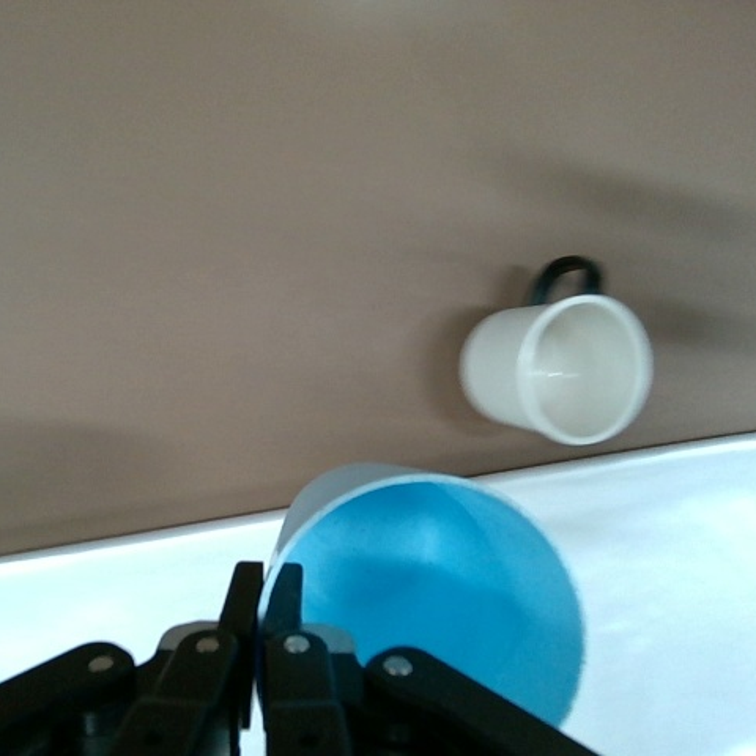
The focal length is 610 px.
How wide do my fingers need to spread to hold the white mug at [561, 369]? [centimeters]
11.3 centimeters
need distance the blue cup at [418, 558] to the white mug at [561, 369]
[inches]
12.1 inches
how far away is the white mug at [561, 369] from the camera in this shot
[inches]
17.9 inches
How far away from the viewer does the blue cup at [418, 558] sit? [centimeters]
19.7 centimeters
